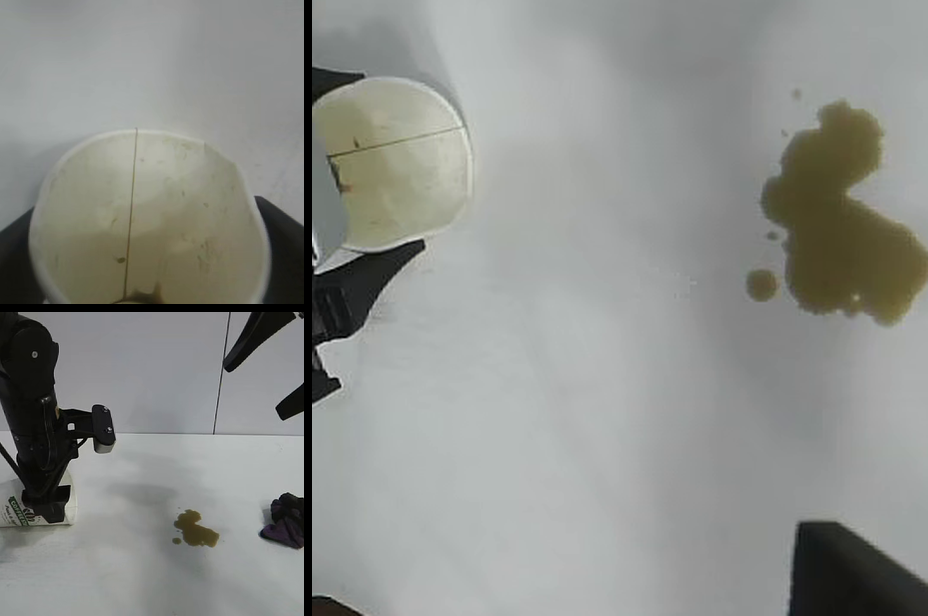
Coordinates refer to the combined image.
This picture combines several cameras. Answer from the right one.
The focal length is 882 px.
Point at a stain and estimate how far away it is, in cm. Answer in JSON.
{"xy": [848, 249], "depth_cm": 30.1}
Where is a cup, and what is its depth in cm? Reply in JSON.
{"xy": [399, 159], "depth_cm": 37.9}
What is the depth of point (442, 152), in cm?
38.9
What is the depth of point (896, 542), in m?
0.306
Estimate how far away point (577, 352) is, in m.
0.376
